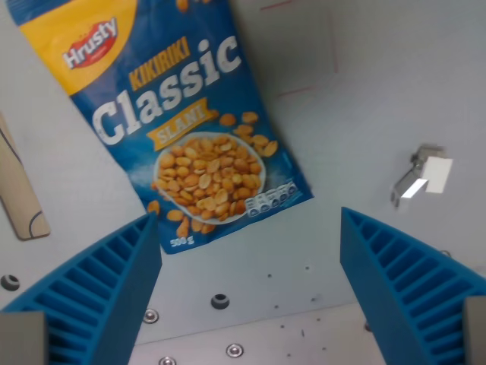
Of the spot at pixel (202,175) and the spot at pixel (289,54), the spot at pixel (289,54) is lower.
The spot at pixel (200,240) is 2.2 cm above the tabletop.
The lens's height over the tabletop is 37.0 cm.
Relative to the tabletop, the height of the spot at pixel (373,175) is 0.0 cm.
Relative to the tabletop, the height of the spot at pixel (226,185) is 2.6 cm.
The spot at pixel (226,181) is 2.6 cm above the tabletop.
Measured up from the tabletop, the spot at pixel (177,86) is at 3.8 cm.
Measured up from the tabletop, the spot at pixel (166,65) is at 3.7 cm.
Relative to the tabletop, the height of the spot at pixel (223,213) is 2.4 cm.
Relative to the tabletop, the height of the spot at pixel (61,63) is 3.3 cm.
